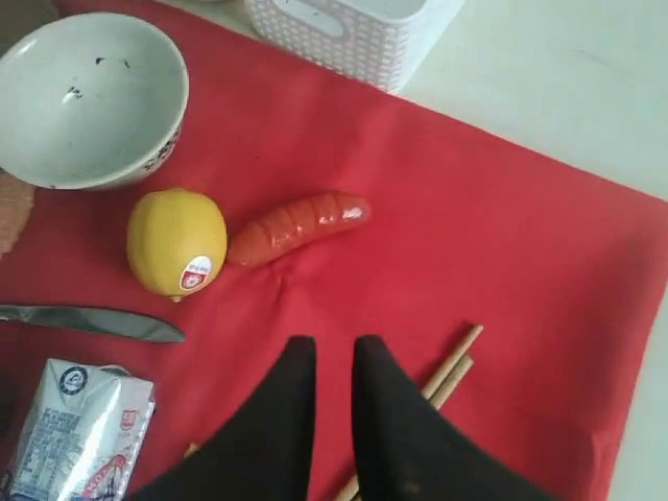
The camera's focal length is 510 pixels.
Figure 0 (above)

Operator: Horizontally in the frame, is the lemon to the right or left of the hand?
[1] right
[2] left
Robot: 2
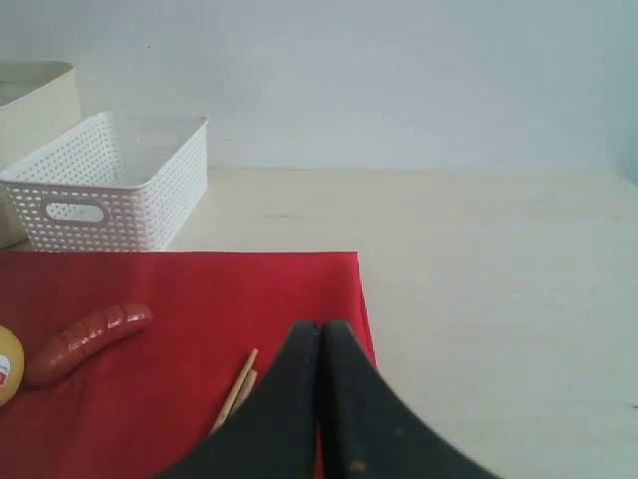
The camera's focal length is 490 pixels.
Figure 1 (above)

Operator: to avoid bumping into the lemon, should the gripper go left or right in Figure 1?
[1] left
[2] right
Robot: 2
